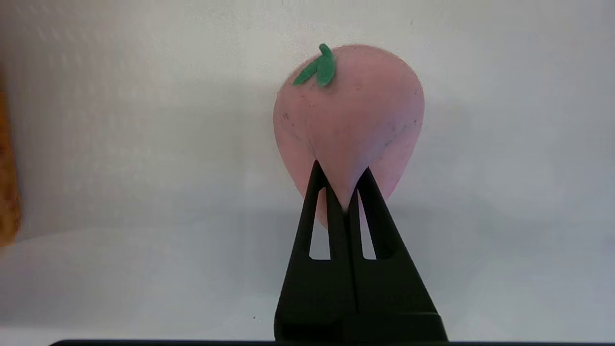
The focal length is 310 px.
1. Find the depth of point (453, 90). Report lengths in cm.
17 cm
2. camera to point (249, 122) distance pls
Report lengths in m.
0.17 m
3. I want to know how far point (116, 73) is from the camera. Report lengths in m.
0.16 m
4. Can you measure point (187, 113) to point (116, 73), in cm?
4 cm
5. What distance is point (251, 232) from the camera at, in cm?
18 cm
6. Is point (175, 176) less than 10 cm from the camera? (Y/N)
N
